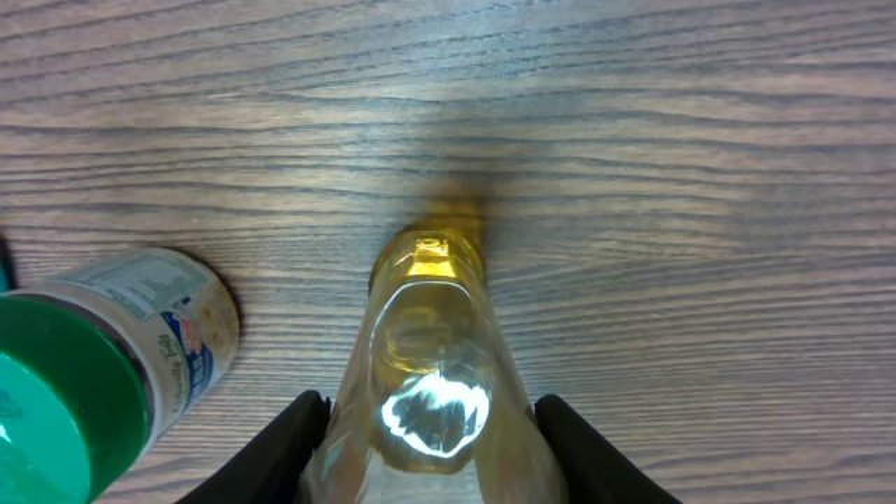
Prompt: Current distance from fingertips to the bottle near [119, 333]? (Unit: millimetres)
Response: Approximately 105 millimetres.

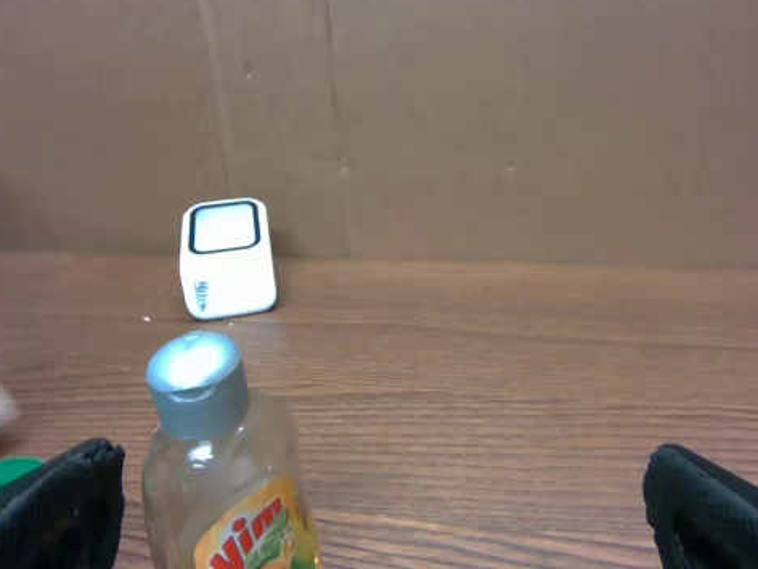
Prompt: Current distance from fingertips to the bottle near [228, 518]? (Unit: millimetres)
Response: Approximately 116 millimetres.

